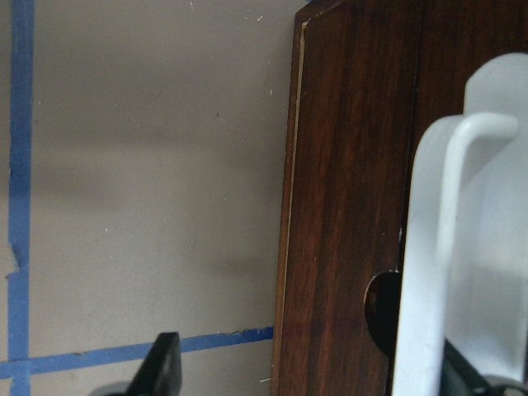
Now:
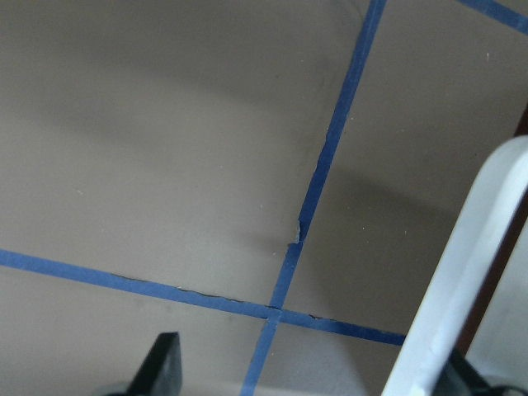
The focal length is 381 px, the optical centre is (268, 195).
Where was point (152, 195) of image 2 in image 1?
out of view
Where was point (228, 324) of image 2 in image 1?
out of view
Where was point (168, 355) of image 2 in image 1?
on the gripper
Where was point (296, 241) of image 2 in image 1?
[16, 269]
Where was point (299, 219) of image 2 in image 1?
[10, 241]
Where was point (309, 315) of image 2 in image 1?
[72, 353]
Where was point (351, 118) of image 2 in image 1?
[39, 102]
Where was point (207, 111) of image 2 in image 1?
out of view
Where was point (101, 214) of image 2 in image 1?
out of view
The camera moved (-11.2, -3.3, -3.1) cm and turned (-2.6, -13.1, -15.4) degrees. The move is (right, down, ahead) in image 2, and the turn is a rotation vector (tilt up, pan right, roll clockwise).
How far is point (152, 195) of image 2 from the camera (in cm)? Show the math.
Match in image 1: out of view, so can't triangulate
Depth by eye ≈ 24.2 cm
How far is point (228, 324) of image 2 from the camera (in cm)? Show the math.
Match in image 1: out of view, so can't triangulate
Depth by eye ≈ 27.2 cm
